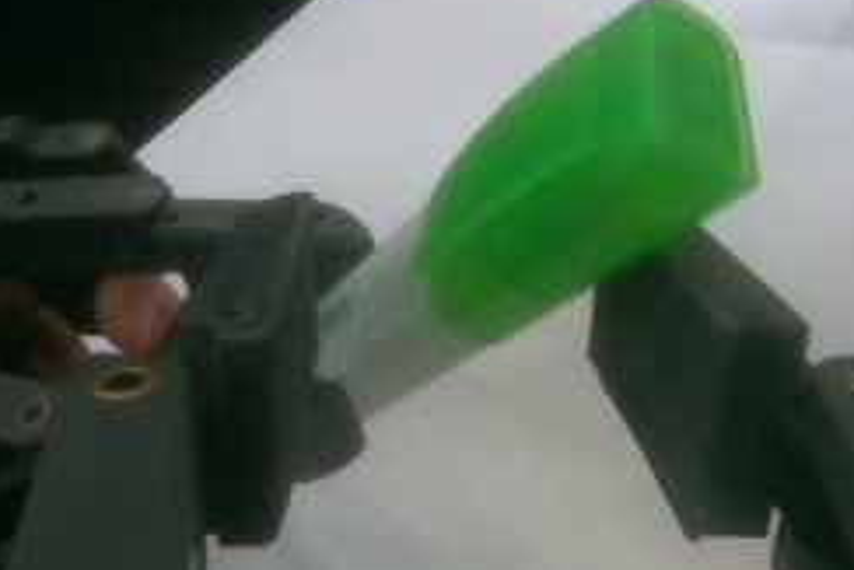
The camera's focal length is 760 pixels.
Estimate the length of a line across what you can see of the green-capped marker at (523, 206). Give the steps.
Physical span ≈ 2.1 cm
Opposite edges: (475, 137), (581, 289)
Span in the image = sqrt((581 - 475)^2 + (289 - 137)^2) = 185 px
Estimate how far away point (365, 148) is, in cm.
35.2
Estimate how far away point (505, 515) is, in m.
0.196
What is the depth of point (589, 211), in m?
0.070
